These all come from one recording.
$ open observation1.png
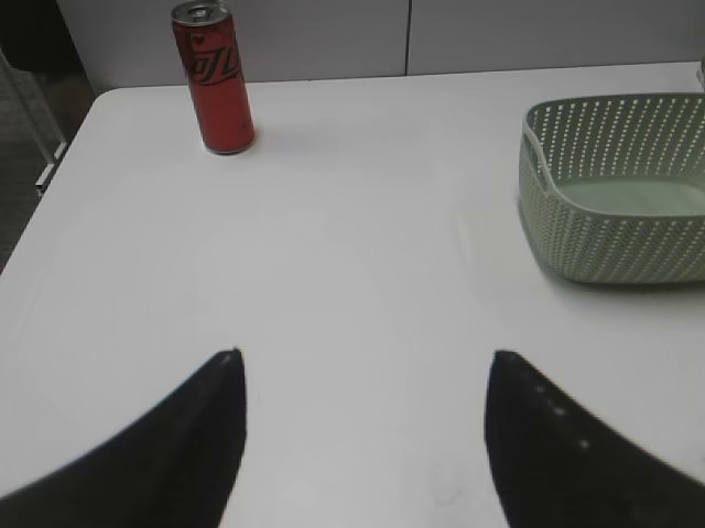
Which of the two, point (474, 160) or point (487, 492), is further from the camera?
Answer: Looks like point (474, 160).
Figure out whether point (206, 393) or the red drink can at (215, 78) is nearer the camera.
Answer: Point (206, 393), it seems.
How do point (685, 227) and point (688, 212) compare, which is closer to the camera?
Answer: Point (685, 227) is closer.
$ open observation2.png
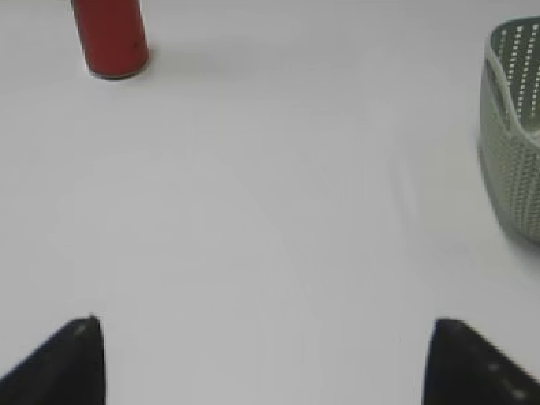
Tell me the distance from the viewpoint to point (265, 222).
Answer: 18.5 inches.
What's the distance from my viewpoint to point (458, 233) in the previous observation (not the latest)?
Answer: That's 19.8 inches.
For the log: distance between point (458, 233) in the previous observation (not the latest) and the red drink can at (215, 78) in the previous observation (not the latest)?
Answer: About 10.6 inches.
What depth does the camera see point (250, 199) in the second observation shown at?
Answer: 19.1 inches.
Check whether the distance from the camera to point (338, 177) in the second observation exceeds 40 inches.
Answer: No.
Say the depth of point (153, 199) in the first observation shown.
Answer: It's roughly 20.7 inches from the lens.
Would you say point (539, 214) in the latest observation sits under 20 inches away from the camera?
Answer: Yes.
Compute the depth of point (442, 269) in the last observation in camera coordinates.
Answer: It's roughly 17.6 inches from the lens.
